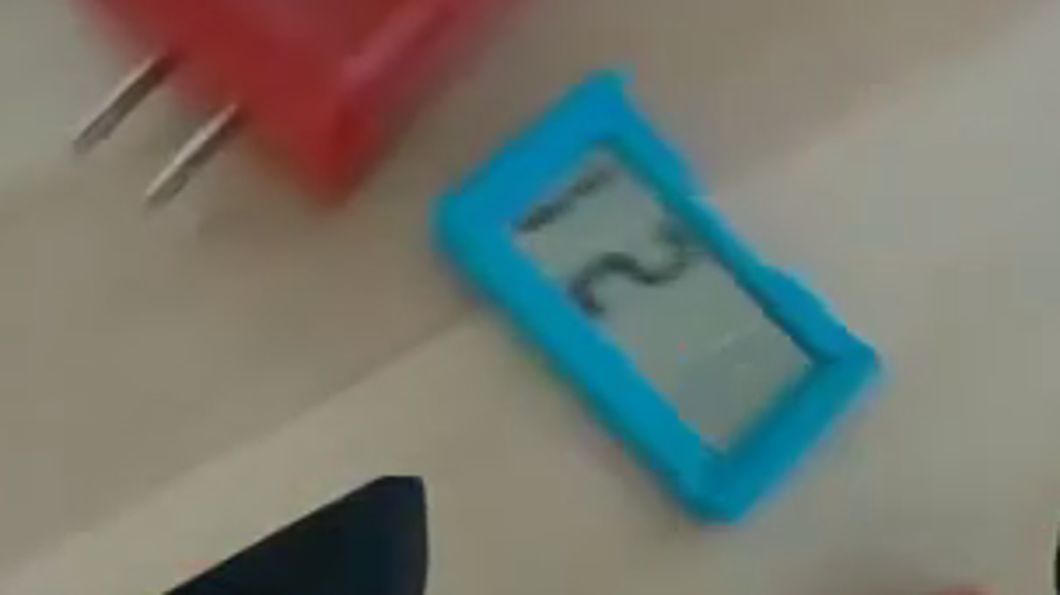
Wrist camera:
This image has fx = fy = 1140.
Length of the small grey display at (x=603, y=236) (longest side), in millimeters? A rough figure will do.
45 millimeters
What's the small grey display at (x=603, y=236)'s width, in millimeters? A rough figure will do.
19 millimeters
Tell me the distance from the camera to the small grey display at (x=603, y=236). (in millimeters) A rough figure will do.
169 millimeters
